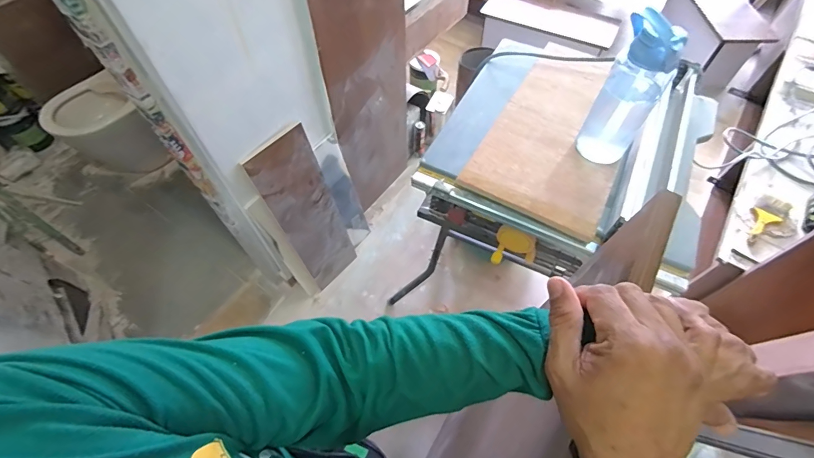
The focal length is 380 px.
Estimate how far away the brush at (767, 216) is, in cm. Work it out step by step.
Edges: (748, 243), (791, 204)
Actual span parallel to the image plane ≈ 20.0 cm
Apparent span = √((791 - 748)² + (243 - 204)²) = 58 px
Distance from the camera = focal length · actual span / apparent span = 380 · 20.0 / 58 = 131.0 cm
